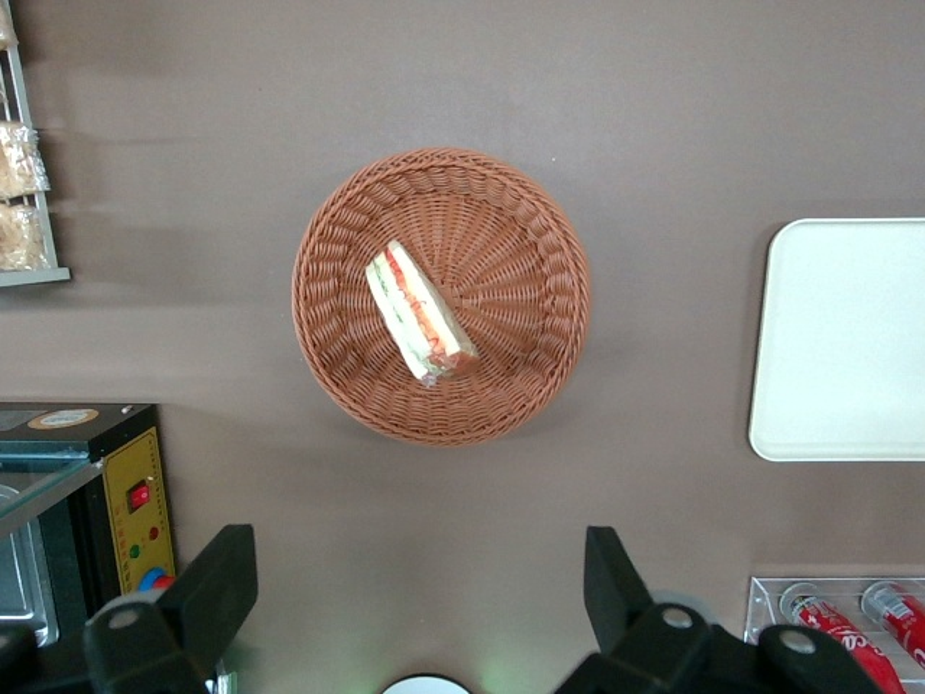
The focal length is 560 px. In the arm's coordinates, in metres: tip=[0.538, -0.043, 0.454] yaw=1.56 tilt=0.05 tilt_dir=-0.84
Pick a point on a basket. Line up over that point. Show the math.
Basket: pixel (499, 249)
Spot straight below the gripper: (464, 333)
Error right in the image ≈ 0.034 m
Error up in the image ≈ 0.076 m
Image right, in the arm's axes = (cos(yaw), sin(yaw)) = (cos(1.56), sin(1.56)) = (0.011, 1.000)
Image up, in the arm's axes = (-sin(yaw), cos(yaw)) = (-1.000, 0.011)
Move = error right × image right + error up × image up = 0.034 × (0.011, 1.000) + 0.076 × (-1.000, 0.011) = (-0.076, 0.035) m
Target = tip + move = (0.538, -0.043) + (-0.076, 0.035) = (0.462, -0.008) m
Distance to move = √((-0.076)² + 0.035²) = 0.084 m
Lined up to begin with (within 0.02 m)? 0.084 ≥ 0.02, so no
